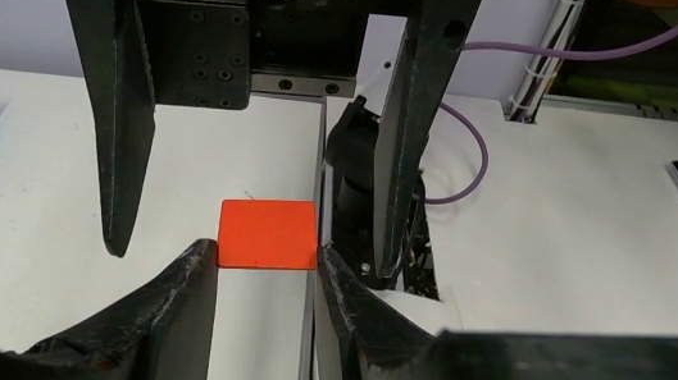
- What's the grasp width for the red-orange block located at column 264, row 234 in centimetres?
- roughly 3.0 centimeters
